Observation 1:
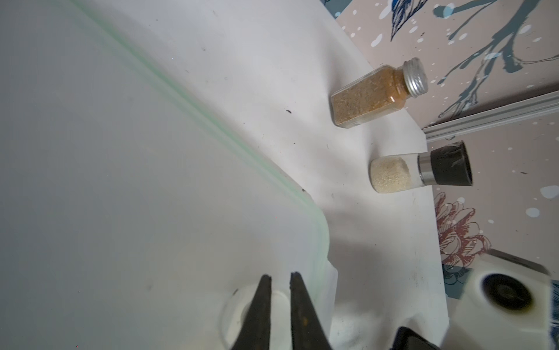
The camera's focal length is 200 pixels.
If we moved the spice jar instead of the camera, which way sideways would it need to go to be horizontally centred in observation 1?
left
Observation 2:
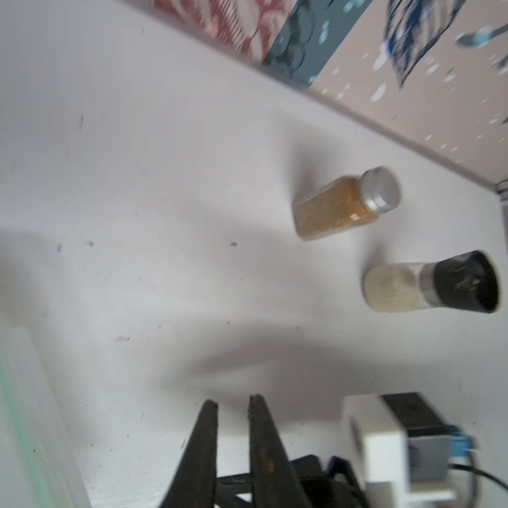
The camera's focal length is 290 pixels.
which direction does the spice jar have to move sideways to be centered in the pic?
left
